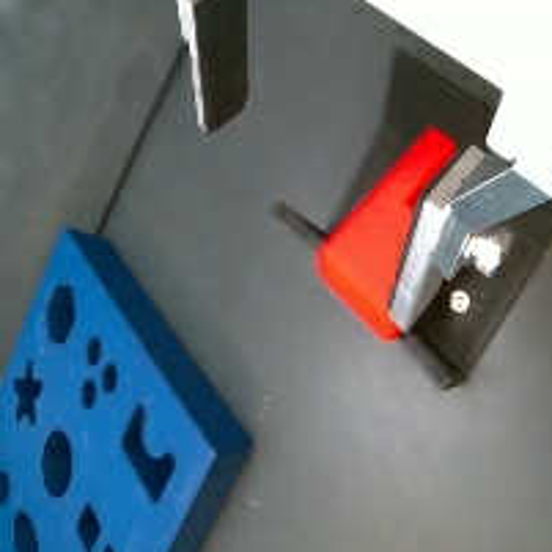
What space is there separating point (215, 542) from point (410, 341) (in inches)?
8.32

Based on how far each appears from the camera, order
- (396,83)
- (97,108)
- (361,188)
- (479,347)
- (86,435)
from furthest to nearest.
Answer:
(97,108) → (86,435) → (361,188) → (396,83) → (479,347)

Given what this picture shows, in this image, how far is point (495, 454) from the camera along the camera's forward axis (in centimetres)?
25.0

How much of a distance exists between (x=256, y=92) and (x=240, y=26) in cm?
20.8

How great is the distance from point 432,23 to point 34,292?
1.525 feet

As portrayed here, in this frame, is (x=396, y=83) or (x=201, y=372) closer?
(x=396, y=83)

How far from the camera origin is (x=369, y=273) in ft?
0.72

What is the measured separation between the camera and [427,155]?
0.26 meters

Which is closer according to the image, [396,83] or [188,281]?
[396,83]

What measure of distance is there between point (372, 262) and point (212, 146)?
20.7 cm

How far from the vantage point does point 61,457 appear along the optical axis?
0.39 metres

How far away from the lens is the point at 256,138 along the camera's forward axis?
35.9 centimetres

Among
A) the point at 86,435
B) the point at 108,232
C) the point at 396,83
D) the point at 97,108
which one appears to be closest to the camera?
the point at 396,83

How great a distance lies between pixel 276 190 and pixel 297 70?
76mm

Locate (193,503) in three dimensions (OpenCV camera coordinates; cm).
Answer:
(-5.7, 11.9, 29.7)

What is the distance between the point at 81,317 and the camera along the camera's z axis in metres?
0.37

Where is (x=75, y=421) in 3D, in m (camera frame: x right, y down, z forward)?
(-0.168, 0.092, 0.360)

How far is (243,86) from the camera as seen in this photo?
0.583 ft

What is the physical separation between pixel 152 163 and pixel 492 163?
36.7 centimetres

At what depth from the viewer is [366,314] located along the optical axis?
8.81 inches

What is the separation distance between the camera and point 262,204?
350mm

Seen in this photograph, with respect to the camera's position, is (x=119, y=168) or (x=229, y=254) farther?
(x=119, y=168)

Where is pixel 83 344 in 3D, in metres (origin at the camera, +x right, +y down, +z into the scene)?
(-0.163, 0.044, 0.364)
